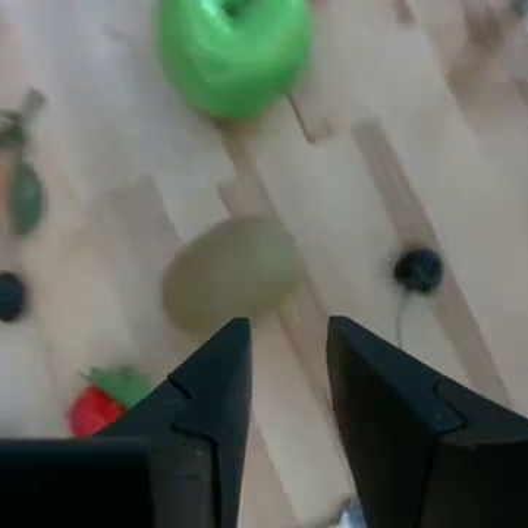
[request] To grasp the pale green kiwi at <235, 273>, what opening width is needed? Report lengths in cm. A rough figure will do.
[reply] 5 cm
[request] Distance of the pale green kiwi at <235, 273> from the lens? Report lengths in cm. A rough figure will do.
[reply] 22 cm
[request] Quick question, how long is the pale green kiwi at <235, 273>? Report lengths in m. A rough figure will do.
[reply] 0.07 m
